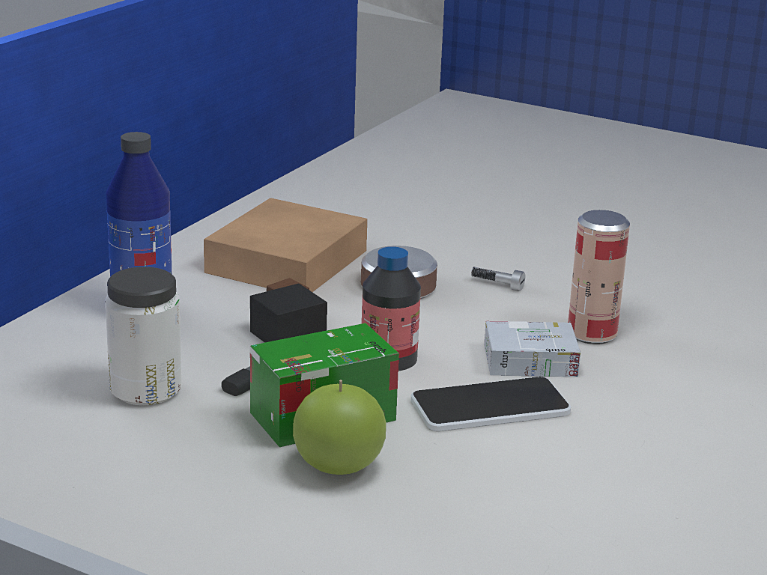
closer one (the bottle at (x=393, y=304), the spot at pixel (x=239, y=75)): the bottle at (x=393, y=304)
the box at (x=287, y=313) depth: 1.45 m
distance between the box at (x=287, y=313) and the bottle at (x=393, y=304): 0.12 m
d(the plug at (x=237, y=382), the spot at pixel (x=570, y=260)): 0.51 m
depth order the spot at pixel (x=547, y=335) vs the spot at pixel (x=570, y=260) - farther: the spot at pixel (x=570, y=260)
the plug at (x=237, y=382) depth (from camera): 1.37 m
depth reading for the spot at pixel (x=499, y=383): 1.40 m
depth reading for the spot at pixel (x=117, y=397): 1.35 m
